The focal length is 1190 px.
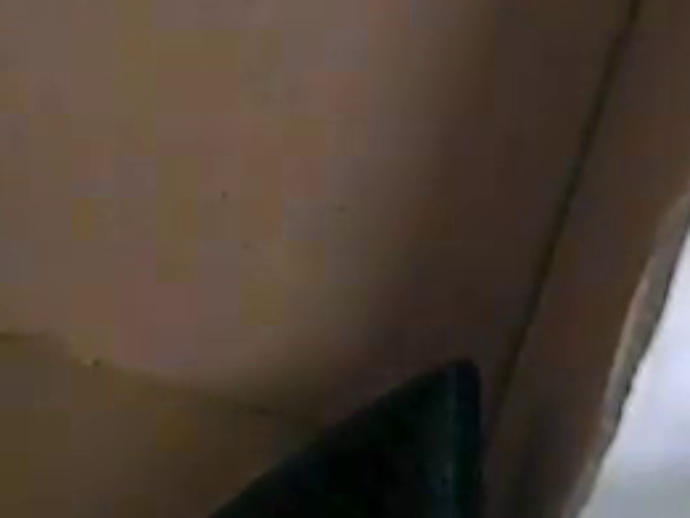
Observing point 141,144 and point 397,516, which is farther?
point 141,144

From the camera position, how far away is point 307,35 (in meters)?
0.145

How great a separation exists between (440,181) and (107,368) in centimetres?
4.8

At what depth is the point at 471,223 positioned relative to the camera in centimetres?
14.6

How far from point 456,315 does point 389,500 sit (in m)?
0.043

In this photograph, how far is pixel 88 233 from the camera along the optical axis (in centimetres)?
15.3

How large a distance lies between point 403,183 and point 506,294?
0.019 m

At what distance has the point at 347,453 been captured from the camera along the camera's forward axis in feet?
0.382

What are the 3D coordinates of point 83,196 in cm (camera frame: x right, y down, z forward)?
(-3.1, -0.7, 15.2)

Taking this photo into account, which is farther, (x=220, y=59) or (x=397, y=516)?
(x=220, y=59)

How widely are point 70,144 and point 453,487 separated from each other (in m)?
0.068

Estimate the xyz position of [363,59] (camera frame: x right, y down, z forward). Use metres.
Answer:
(0.002, -0.024, 0.144)

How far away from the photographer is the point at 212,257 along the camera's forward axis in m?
0.152

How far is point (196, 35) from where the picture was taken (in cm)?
14.8

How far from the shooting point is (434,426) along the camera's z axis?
12.1 cm

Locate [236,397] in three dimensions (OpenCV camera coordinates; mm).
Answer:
(-13, 18, 155)

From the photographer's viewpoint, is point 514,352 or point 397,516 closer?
point 397,516

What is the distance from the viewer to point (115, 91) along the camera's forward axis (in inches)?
5.97

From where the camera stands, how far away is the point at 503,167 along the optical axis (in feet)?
0.472

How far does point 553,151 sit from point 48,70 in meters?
0.061
